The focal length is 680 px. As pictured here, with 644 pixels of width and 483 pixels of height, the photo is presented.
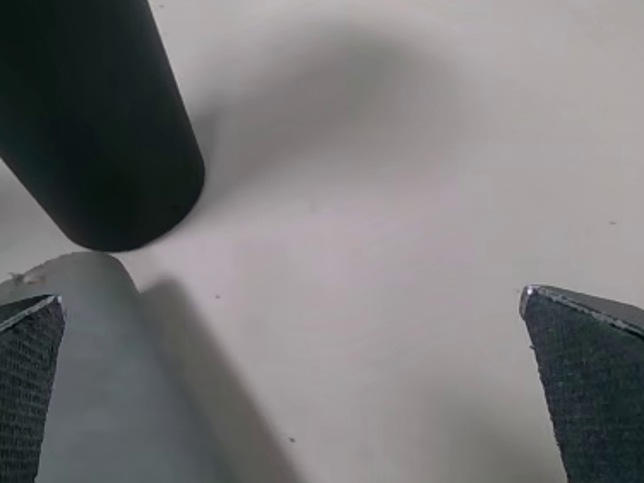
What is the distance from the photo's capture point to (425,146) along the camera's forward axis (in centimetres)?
23.5

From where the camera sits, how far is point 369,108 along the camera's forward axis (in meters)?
0.25

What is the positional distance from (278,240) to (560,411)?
0.13 meters

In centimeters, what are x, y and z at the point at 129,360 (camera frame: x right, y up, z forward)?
(-4.7, -2.9, 15.9)

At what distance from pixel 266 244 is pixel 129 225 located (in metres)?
0.05

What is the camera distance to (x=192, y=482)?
0.14 meters

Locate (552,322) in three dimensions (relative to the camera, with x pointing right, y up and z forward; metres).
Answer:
(0.032, -0.012, 0.100)

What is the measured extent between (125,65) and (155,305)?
0.07 metres

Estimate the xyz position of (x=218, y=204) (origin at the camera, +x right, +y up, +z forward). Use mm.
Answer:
(-36, 13, 236)

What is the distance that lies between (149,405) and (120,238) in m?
0.09

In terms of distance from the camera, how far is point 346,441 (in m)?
0.17

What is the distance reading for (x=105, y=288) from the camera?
0.581ft

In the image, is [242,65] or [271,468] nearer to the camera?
[271,468]

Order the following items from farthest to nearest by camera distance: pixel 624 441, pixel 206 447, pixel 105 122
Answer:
pixel 105 122
pixel 206 447
pixel 624 441

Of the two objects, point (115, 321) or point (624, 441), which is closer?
point (624, 441)

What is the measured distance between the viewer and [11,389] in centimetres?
7.7

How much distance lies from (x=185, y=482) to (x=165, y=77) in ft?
0.41

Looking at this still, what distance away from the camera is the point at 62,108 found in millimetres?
184

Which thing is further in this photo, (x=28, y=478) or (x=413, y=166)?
(x=413, y=166)

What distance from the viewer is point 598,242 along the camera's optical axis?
7.74 inches

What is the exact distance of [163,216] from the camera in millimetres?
227

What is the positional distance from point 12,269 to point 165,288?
72 mm

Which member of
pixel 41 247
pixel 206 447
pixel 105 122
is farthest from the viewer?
pixel 41 247
